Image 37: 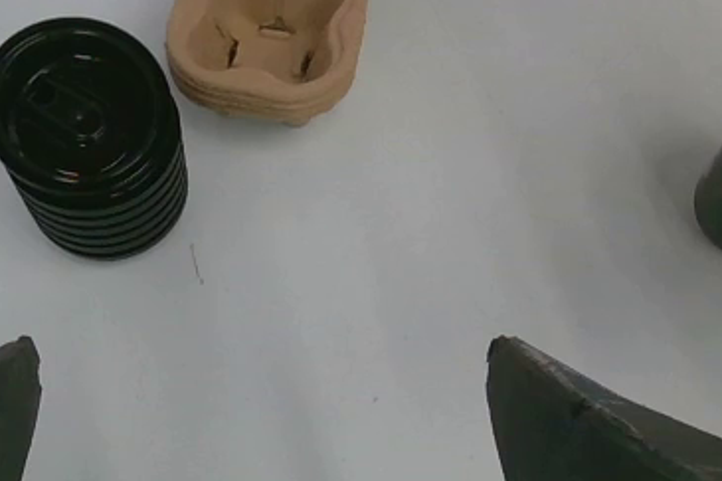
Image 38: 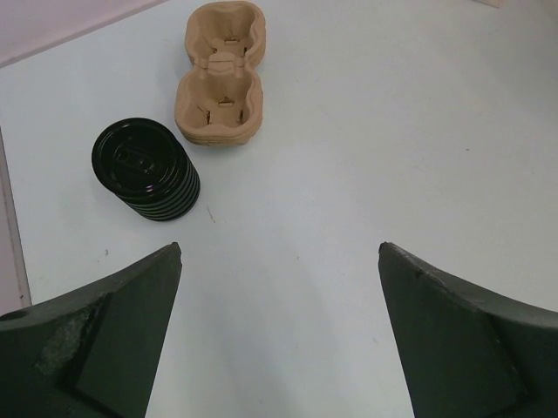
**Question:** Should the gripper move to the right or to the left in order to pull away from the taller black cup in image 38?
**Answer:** Right

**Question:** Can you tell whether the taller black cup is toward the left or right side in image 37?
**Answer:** Left

